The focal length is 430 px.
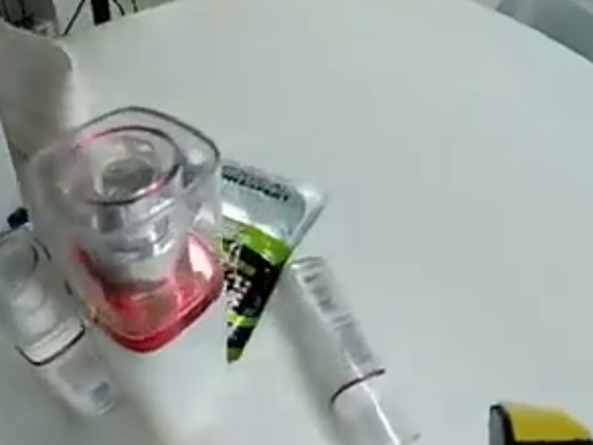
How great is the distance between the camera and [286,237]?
288 millimetres

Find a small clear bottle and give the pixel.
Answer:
(33, 310)

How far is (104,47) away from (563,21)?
1.140 meters

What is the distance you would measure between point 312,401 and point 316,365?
2.0 centimetres

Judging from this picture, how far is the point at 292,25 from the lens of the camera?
57.3 cm

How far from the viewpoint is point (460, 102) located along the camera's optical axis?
47.1 centimetres

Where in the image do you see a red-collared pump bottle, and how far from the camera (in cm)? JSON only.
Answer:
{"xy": [136, 261], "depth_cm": 9.5}

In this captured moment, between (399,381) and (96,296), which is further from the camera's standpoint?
(399,381)

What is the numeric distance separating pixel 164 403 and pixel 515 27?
0.982 metres

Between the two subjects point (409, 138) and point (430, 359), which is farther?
point (409, 138)

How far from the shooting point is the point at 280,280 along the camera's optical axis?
26.2 centimetres

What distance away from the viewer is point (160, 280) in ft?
0.331

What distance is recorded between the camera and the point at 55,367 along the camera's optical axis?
0.136 meters

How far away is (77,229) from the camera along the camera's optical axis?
3.47 inches

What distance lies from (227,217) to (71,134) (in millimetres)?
203

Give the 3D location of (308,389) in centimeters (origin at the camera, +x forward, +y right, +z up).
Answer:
(21.9, 0.8, -9.0)

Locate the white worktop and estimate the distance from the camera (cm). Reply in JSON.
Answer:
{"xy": [511, 170], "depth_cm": 38.8}

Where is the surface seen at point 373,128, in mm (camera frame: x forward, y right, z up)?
(402, 76, 91)

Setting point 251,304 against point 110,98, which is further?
point 110,98

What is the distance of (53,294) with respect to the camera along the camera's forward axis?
0.408ft
